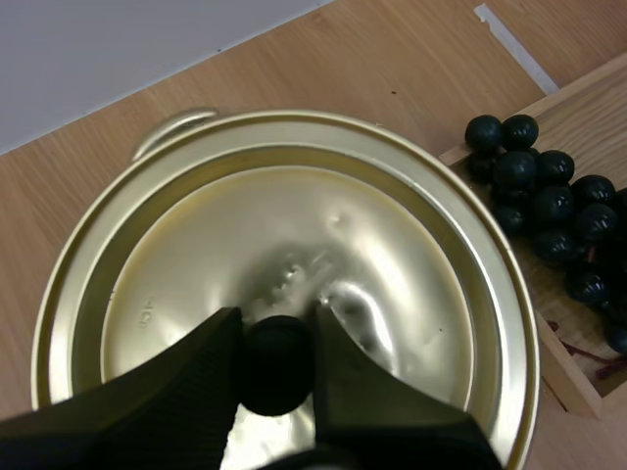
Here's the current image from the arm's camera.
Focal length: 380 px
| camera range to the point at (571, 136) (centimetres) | 25.0 |
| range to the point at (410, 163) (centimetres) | 14.7 |
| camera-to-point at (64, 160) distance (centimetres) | 24.0 |
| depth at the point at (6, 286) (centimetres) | 21.8 |
